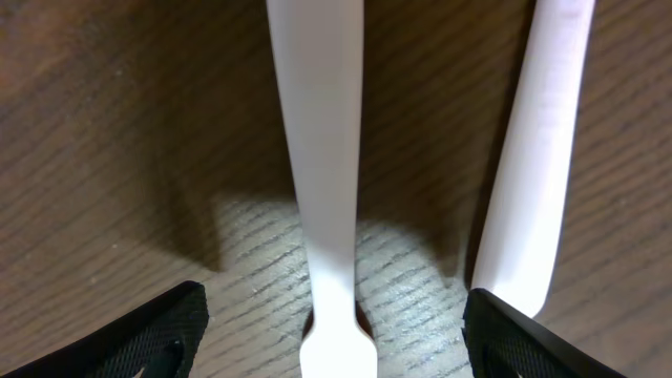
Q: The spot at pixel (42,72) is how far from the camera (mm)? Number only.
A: 91
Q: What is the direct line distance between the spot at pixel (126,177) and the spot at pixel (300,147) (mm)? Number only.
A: 53
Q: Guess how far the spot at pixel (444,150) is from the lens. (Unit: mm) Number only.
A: 94
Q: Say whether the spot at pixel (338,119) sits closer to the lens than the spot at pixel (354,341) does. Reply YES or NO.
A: YES
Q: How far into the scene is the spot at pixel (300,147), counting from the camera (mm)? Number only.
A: 93
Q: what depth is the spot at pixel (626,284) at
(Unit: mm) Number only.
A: 105
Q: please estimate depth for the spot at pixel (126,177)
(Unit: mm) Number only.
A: 99
